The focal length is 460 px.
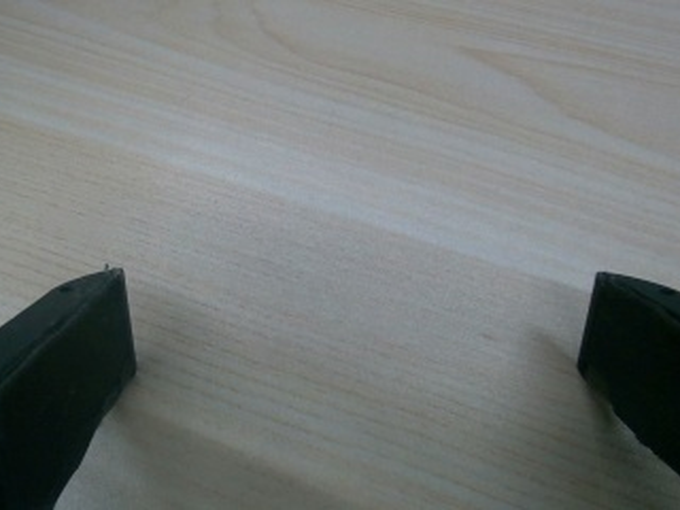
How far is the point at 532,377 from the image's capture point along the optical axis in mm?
97

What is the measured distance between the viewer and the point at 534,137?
128 millimetres

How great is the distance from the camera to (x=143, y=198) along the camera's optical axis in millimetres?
113

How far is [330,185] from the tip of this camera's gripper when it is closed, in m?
0.025

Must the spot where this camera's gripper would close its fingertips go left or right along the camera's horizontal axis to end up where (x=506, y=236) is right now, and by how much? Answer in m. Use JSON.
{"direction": "right", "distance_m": 0.037}

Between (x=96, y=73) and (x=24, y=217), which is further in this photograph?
(x=96, y=73)

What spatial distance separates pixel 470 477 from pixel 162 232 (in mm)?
85

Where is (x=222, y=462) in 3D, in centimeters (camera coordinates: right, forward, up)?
(-2.3, 8.7, -4.0)

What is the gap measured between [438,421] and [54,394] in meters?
0.068

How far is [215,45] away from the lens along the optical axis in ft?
0.458

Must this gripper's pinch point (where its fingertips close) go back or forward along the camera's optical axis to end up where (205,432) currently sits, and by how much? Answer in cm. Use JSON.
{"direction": "back", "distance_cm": 2.4}

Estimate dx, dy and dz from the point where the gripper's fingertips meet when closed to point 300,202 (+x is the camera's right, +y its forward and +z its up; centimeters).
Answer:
(-1.2, 0.2, 1.9)

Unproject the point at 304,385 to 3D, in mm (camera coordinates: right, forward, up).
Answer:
(-7, 94, -27)

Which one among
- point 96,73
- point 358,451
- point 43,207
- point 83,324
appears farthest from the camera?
point 96,73

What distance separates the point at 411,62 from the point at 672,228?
8.2 centimetres

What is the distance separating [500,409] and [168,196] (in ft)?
0.295

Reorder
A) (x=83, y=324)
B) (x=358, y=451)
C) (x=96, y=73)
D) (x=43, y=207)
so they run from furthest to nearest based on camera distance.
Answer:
(x=96, y=73) > (x=43, y=207) > (x=358, y=451) > (x=83, y=324)

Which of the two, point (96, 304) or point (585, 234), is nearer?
point (96, 304)

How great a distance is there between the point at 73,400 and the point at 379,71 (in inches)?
4.57

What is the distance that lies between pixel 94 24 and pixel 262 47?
0.183ft

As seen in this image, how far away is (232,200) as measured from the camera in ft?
0.374

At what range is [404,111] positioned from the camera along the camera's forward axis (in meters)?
0.130

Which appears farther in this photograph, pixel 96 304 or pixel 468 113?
pixel 468 113

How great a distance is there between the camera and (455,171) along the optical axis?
12.1 cm

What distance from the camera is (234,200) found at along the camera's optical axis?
0.114m

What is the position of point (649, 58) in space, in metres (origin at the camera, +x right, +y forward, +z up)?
(0.093, 0.144, 0.059)

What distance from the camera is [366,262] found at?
108 mm
